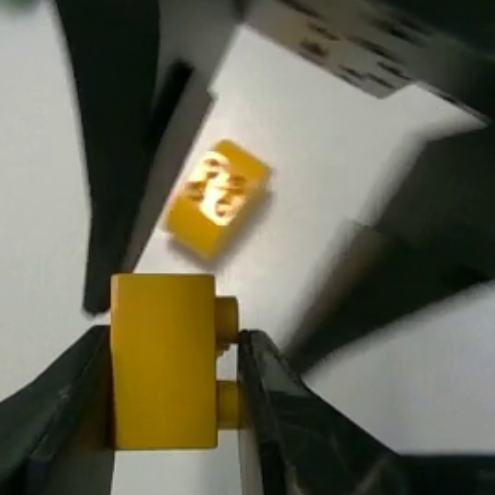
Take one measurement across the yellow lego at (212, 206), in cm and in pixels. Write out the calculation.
Actual size: about 6.2 cm
Endpoints: (185, 247), (248, 153)
Apparent size = sqrt((248 - 185)^2 + (247 - 153)^2) = 113 px
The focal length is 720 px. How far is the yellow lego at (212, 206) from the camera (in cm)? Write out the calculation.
Distance from the camera = focal length * actual size / apparent size = 720 * 6.2 / 113 = 39.5 cm
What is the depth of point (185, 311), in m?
0.132
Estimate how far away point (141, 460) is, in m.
0.386
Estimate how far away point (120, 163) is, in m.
0.138
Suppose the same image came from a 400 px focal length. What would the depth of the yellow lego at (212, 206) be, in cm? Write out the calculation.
Distance from the camera = focal length * actual size / apparent size = 400 * 6.2 / 113 = 21.9 cm
